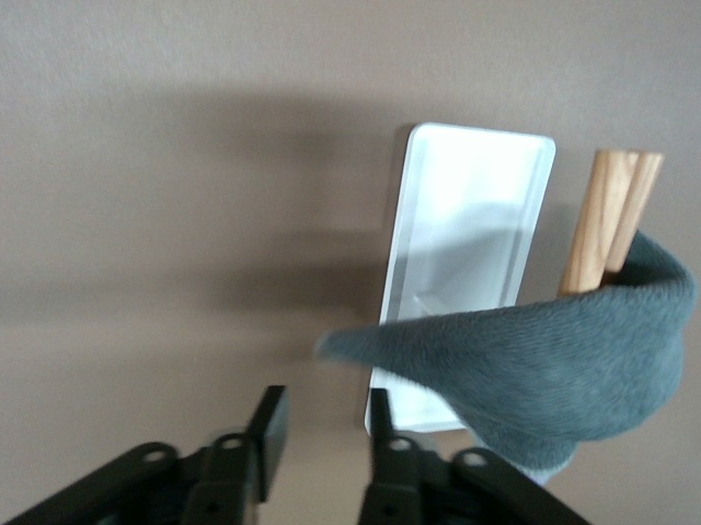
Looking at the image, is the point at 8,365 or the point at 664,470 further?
the point at 664,470

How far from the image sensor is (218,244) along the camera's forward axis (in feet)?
0.857

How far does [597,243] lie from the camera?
0.559 feet

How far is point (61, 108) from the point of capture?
21.5 centimetres

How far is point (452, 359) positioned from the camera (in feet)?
0.633

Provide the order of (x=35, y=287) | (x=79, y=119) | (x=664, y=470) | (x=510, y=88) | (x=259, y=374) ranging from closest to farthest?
1. (x=79, y=119)
2. (x=35, y=287)
3. (x=510, y=88)
4. (x=259, y=374)
5. (x=664, y=470)

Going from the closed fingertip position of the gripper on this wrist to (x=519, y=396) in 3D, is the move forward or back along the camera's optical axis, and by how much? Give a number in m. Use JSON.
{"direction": "forward", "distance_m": 0.019}

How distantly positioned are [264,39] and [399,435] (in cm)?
21.1

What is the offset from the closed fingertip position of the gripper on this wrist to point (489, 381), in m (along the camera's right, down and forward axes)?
(0.069, -0.012, 0.021)

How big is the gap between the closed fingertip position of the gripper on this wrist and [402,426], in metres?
0.203

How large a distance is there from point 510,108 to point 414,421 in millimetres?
249

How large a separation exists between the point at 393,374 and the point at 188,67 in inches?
7.62

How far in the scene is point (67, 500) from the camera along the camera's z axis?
0.093 metres

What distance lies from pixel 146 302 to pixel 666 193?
398mm

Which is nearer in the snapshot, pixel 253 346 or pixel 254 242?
pixel 254 242

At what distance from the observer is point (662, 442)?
1.511 feet

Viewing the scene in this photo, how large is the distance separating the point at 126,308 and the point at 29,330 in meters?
0.055

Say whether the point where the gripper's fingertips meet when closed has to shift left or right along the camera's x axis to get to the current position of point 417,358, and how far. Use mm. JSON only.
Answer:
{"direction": "right", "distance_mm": 41}

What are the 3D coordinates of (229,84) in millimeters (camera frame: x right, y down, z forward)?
(-68, -100, 232)

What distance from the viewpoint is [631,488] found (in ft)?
1.562

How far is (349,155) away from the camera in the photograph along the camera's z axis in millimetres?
263

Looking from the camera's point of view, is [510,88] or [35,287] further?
[510,88]

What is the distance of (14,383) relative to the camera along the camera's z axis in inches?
10.13

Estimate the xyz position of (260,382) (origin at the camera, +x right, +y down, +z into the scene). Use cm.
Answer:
(-6.7, 8.2, 30.3)

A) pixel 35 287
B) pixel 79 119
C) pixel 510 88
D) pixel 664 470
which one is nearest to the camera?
pixel 79 119

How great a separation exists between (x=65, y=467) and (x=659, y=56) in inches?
19.65

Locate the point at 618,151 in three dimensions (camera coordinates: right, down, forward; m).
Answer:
(0.100, -0.044, 0.160)
